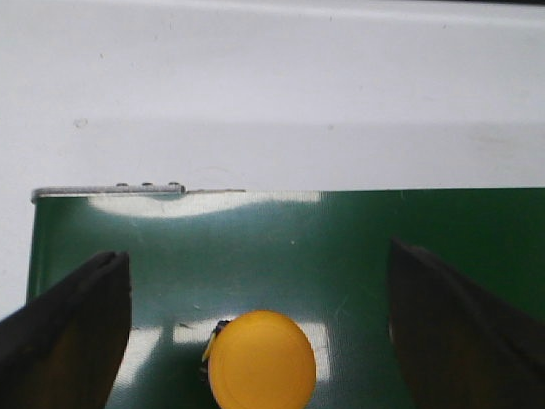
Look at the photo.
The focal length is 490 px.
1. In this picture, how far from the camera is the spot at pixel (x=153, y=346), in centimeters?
24.3 centimeters
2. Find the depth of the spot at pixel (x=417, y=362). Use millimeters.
105 millimeters
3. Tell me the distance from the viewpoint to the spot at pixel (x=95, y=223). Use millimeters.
254 millimeters
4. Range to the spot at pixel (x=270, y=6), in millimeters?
388 millimeters
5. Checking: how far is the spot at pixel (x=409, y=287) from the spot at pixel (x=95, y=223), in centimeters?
18.8 centimeters
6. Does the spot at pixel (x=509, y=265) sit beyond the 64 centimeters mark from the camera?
No
